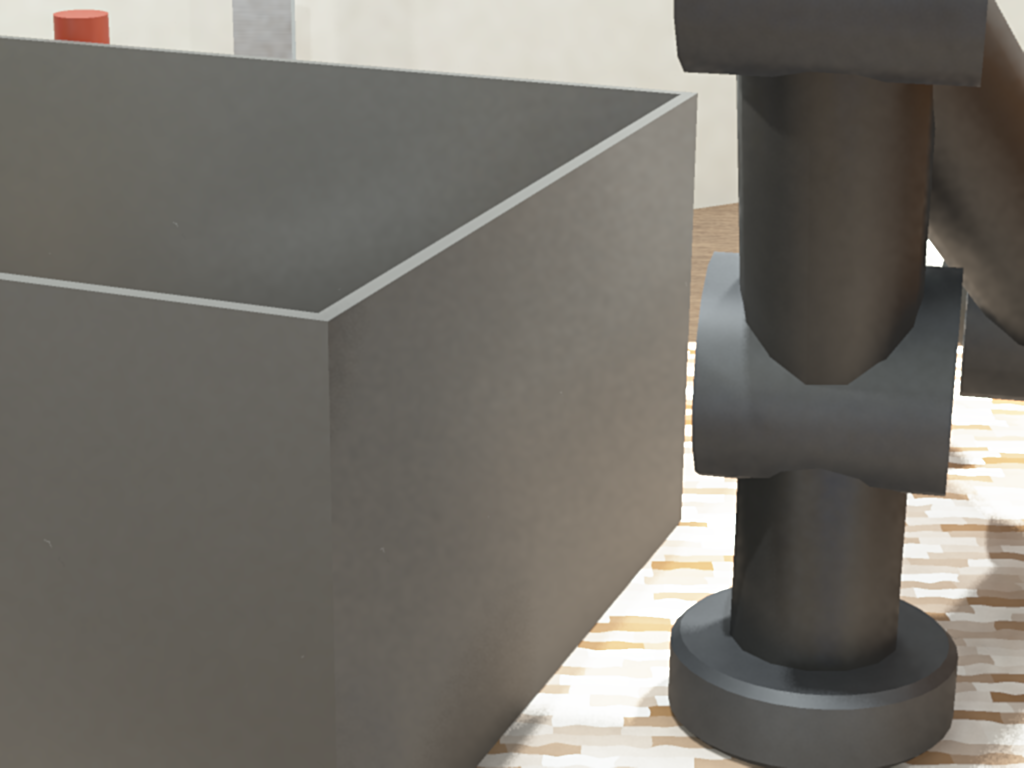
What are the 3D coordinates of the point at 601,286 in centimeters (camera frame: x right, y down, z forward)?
(3.8, -4.2, 91.3)

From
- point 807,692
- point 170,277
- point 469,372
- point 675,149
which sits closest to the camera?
point 469,372

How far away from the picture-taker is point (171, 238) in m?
1.140

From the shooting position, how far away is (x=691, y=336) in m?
4.327

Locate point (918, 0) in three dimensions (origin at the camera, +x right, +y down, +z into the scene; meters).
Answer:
(0.126, -0.119, 0.661)

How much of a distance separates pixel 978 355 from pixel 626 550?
186 mm

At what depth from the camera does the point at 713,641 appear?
0.876 metres

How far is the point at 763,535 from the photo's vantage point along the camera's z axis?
0.845 meters

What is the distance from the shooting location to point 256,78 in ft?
3.582

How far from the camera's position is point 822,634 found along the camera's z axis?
846 millimetres

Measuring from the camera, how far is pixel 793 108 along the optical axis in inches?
28.16

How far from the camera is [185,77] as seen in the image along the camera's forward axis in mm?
1107

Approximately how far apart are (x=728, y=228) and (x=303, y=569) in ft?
14.819

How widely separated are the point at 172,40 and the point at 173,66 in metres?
3.461

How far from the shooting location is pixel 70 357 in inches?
27.62

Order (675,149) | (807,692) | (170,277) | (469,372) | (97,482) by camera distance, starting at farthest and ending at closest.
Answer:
1. (170,277)
2. (675,149)
3. (807,692)
4. (469,372)
5. (97,482)

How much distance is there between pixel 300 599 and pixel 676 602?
33.4cm

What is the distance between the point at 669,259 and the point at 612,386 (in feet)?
0.292

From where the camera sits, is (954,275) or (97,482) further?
(954,275)

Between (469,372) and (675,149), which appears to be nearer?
(469,372)

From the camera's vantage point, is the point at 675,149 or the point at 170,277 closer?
the point at 675,149

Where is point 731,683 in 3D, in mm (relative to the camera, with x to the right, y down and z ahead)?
(87, 119, 844)

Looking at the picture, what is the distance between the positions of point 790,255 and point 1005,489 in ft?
1.374
